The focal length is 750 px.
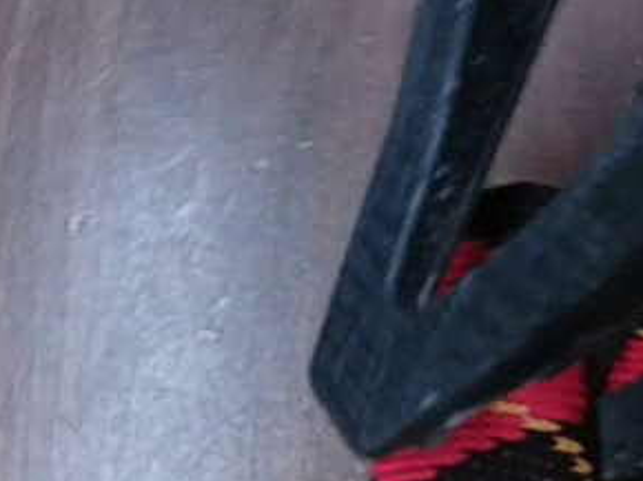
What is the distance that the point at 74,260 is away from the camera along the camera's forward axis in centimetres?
13.1

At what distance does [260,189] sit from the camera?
13.2 centimetres

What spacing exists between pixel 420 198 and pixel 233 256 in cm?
5.7

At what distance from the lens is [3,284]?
0.13m

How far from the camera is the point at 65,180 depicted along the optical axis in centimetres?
13.7

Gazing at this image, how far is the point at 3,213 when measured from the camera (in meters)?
0.14

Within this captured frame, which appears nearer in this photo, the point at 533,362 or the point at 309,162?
the point at 533,362

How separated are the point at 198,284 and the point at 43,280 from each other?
3.0 centimetres

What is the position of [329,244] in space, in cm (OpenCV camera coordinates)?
(0.1, 0.1, 12.7)

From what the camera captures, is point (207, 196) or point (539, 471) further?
point (207, 196)

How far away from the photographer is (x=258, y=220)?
0.13 m

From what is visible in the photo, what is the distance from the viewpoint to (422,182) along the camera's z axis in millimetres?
78

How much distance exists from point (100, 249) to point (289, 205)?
35mm

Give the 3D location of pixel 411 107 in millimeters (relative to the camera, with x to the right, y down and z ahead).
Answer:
(9, -14, 78)

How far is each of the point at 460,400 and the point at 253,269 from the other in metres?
0.06

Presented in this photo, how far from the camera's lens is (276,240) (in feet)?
0.42

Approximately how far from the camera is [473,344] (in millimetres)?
71

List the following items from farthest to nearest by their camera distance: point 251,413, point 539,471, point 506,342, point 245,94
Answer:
point 245,94, point 251,413, point 539,471, point 506,342

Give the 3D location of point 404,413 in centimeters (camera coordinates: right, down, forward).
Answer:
(0.9, 1.9, 8.1)

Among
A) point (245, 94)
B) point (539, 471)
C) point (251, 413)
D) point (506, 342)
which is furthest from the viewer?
point (245, 94)

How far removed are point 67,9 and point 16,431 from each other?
87 millimetres

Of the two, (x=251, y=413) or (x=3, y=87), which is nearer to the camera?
(x=251, y=413)

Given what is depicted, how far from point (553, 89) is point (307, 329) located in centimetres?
6.3
